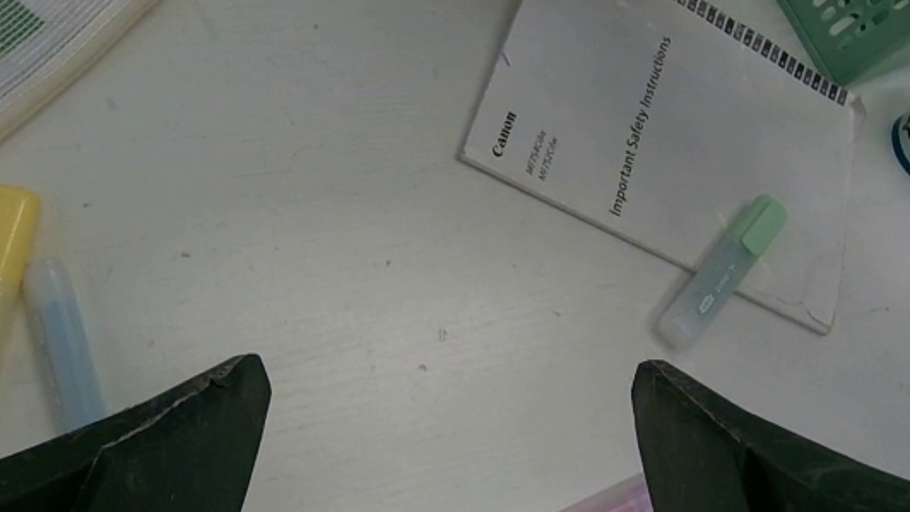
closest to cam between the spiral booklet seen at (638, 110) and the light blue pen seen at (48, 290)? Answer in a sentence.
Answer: In the comparison between the spiral booklet seen at (638, 110) and the light blue pen seen at (48, 290), the closer to the camera is the light blue pen.
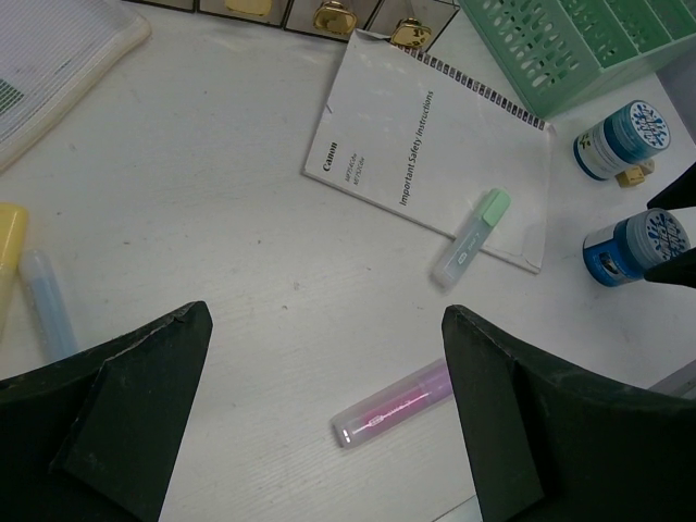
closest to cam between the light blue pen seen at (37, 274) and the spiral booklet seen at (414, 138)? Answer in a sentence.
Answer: In the comparison between the light blue pen seen at (37, 274) and the spiral booklet seen at (414, 138), the closer to the camera is the light blue pen.
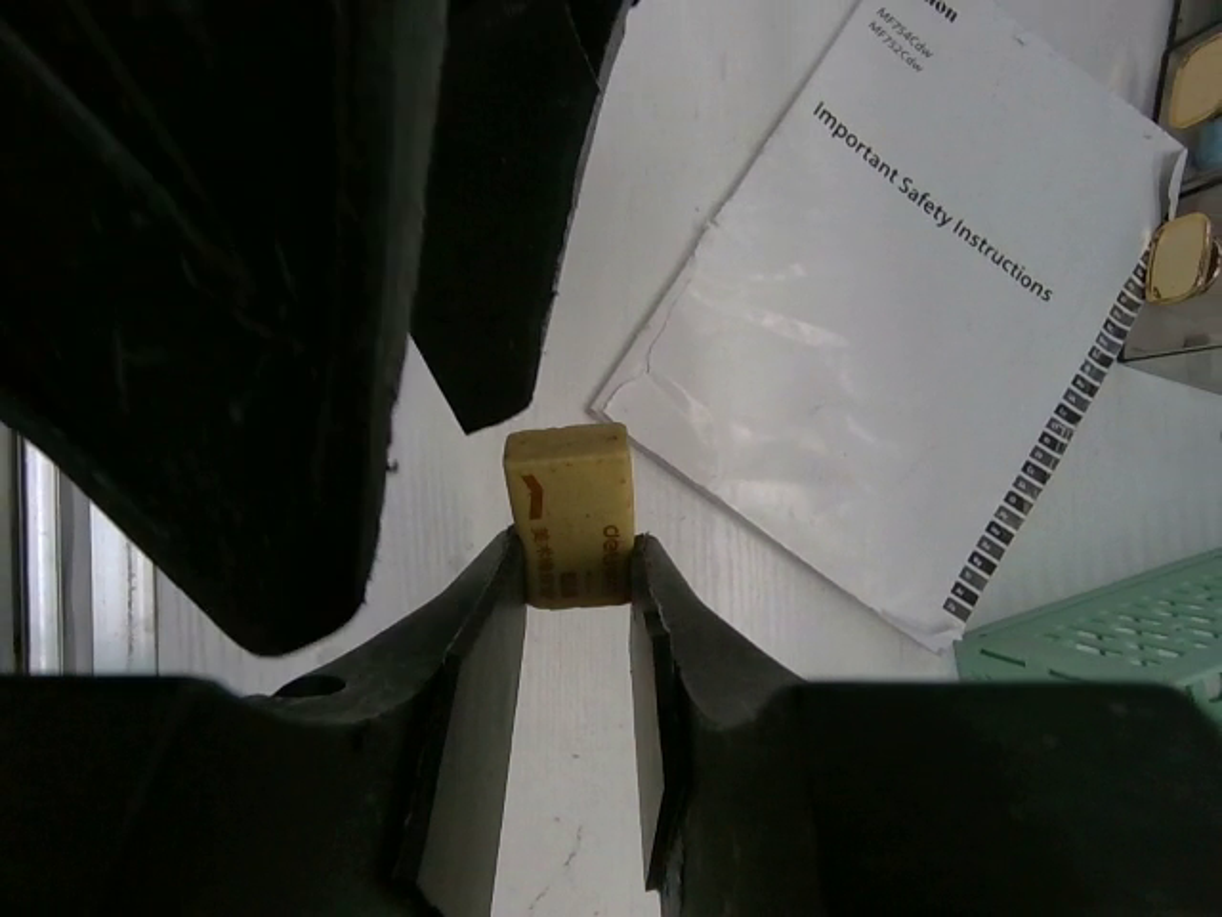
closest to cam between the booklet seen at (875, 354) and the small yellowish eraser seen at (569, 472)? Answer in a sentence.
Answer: In the comparison between the booklet seen at (875, 354) and the small yellowish eraser seen at (569, 472), the closer to the camera is the small yellowish eraser.
